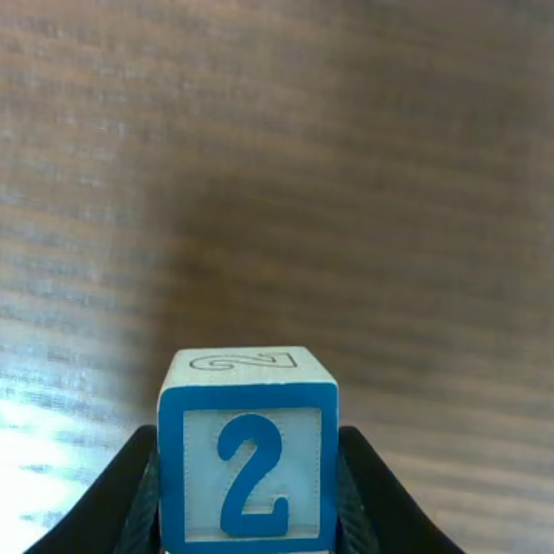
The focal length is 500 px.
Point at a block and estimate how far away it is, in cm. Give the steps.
Pixel: (248, 400)
Opposite edges: (158, 452), (336, 448)
Apparent size = sqrt((336 - 158)**2 + (452 - 448)**2) = 178 px
Physical size ~ 2.8 cm
Distance = focal length * physical size / apparent size = 500 * 2.8 / 178 = 7.9 cm
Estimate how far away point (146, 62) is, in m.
0.105
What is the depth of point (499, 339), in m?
0.117
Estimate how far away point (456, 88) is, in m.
0.111
